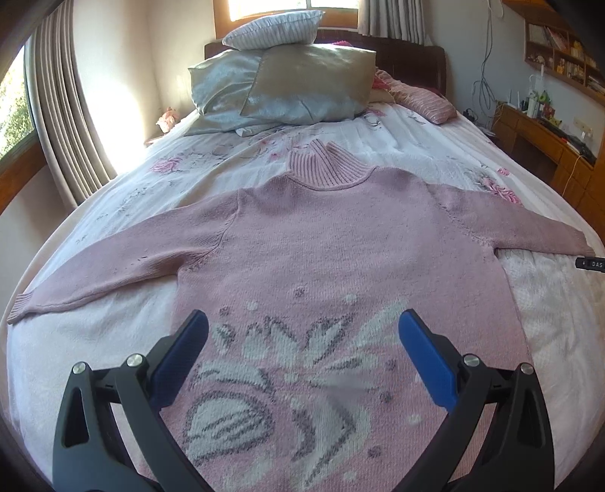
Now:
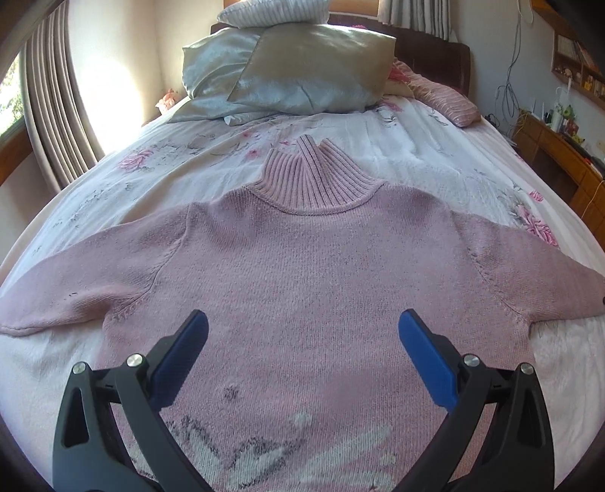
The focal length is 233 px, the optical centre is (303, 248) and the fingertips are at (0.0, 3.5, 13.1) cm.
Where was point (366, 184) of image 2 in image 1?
[364, 169]
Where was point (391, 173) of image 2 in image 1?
[380, 161]
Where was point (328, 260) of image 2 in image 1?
[347, 214]
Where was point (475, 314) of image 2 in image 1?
[448, 239]
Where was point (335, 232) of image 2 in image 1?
[348, 198]
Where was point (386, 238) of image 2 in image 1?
[382, 199]
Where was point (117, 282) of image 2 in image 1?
[186, 245]
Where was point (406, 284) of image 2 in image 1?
[399, 223]
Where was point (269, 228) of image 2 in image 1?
[303, 199]
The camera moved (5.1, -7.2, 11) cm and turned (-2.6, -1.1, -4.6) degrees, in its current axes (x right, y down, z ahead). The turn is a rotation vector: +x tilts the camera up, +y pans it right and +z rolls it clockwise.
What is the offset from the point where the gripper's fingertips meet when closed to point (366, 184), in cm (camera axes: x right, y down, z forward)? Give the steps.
In image 1: (364, 169)
Lens distortion: too large to triangulate
Estimated depth ≈ 27.1 cm
Right of the camera ≈ 7.7 cm
Down from the camera ≈ -7.9 cm
From the fingertips = (right, down, depth) - fingertips = (7.7, -7.9, 27.1) - (0.0, 3.5, 13.1) = (7.7, -11.4, 14.0) cm
Between the fingers? no
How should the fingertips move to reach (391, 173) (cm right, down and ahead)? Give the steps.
In image 1: (380, 161)
Lens distortion: too large to triangulate
Estimated depth ≈ 30.7 cm
Right of the camera ≈ 12.7 cm
Down from the camera ≈ -10.8 cm
From the fingertips = (right, down, depth) - fingertips = (12.7, -10.8, 30.7) - (0.0, 3.5, 13.1) = (12.7, -14.3, 17.6) cm
Between the fingers? no
